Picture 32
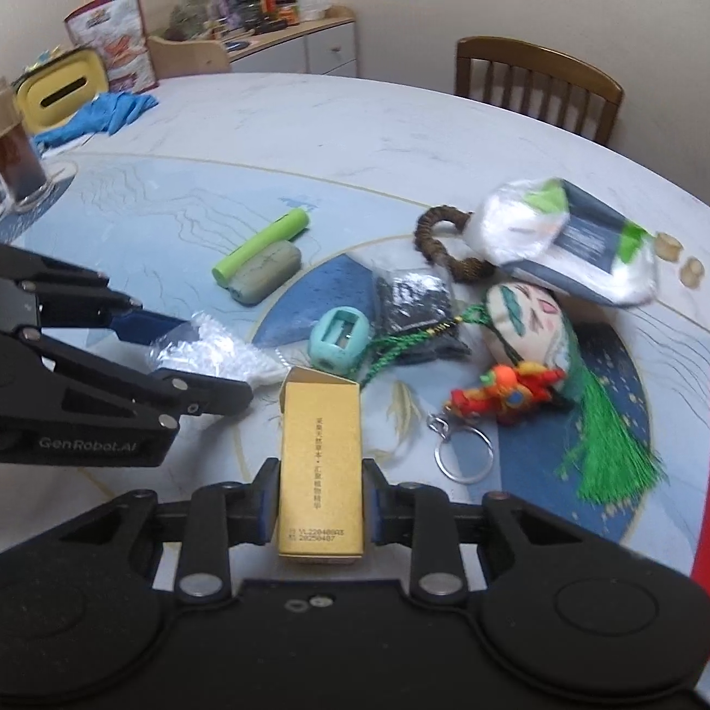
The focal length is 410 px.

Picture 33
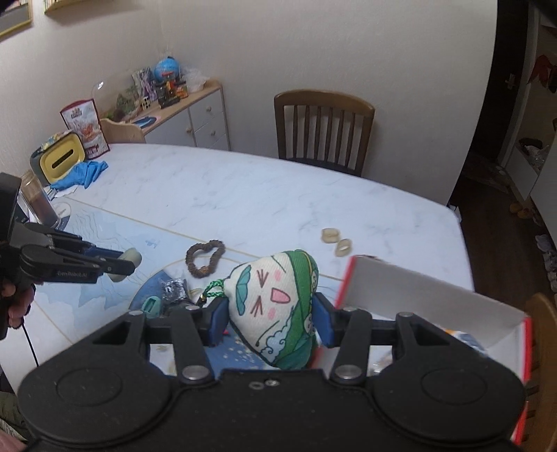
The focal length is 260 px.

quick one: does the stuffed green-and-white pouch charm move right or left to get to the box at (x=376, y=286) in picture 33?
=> right
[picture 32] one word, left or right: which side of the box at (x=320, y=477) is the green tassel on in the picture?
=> right
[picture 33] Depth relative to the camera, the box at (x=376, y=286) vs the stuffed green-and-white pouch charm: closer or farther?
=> farther
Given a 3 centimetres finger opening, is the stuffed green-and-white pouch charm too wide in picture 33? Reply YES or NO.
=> YES
